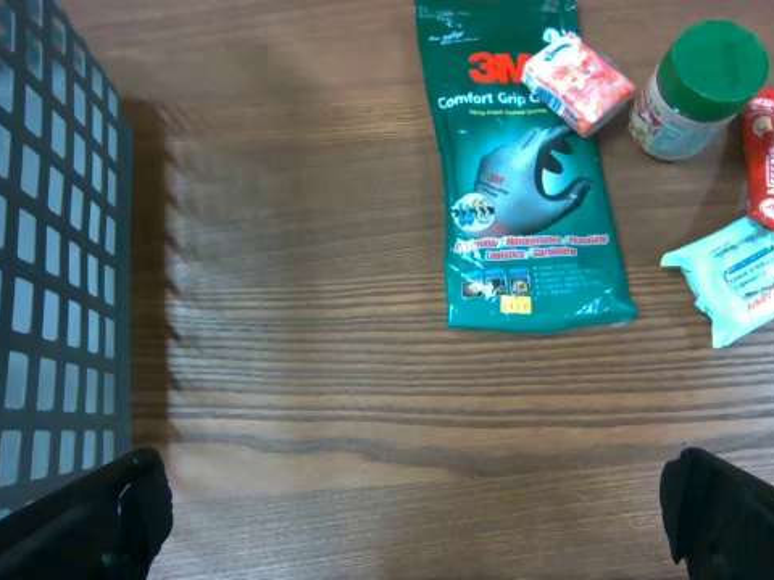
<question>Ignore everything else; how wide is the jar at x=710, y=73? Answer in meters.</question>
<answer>Roughly 0.06 m.</answer>
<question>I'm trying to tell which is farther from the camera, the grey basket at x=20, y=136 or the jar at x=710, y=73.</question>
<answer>The jar sits farther back.</answer>
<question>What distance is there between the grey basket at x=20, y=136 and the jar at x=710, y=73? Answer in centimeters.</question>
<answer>Looks like 41 cm.</answer>
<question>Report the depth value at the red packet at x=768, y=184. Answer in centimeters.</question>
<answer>The camera is 38 cm from the red packet at x=768, y=184.</answer>
